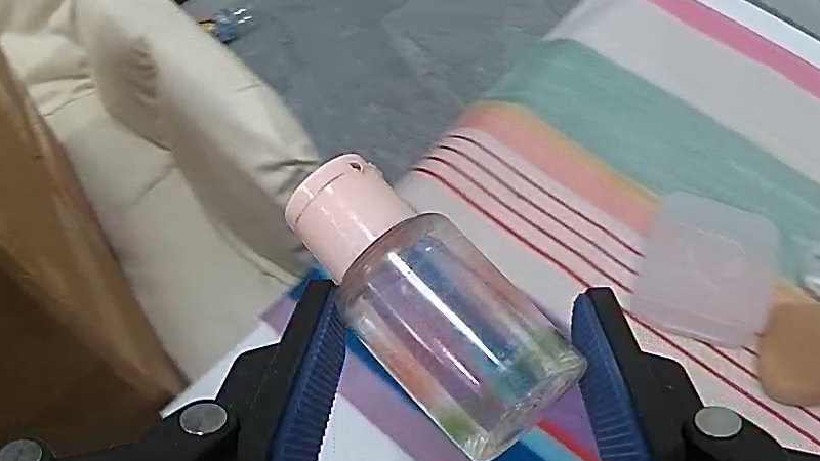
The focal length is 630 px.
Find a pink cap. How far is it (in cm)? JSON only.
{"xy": [344, 206], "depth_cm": 11.2}
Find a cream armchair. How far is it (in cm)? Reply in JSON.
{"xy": [185, 151], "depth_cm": 42.3}
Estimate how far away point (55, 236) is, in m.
0.270
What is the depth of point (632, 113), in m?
0.432
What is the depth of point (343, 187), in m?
0.115
